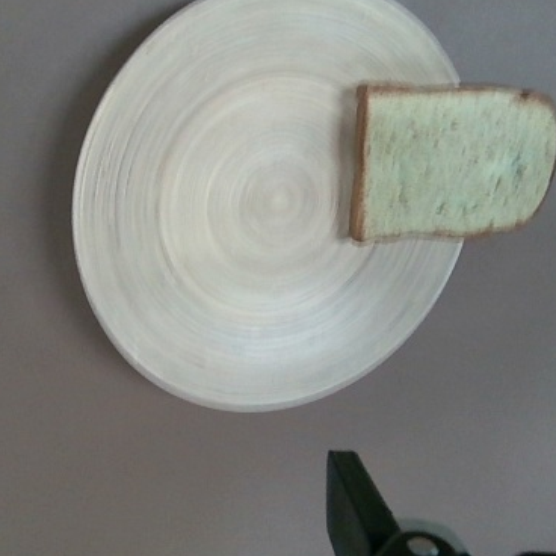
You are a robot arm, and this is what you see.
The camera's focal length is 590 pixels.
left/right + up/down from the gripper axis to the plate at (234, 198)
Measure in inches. Go 1.6 in right and 2.8 in up.
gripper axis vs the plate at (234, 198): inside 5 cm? no
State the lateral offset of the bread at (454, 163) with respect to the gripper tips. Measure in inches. Close to 7.7 in right.
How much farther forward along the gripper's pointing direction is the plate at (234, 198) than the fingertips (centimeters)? It's 26.4 cm.
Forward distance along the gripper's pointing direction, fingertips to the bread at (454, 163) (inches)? Roughly 10.3 in.
